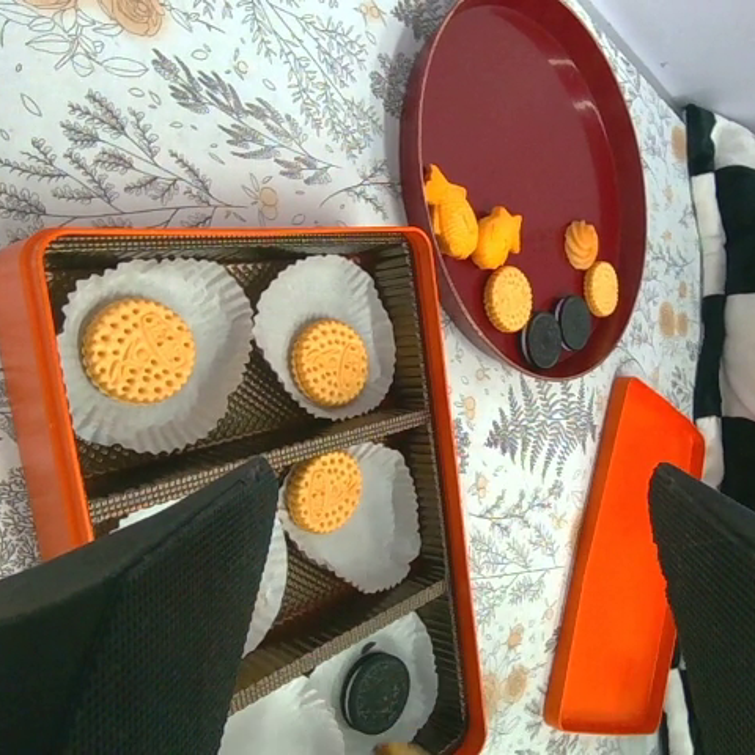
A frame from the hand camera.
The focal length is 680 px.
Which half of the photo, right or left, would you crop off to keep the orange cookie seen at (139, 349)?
Right
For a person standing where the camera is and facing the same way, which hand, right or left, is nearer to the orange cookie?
Left
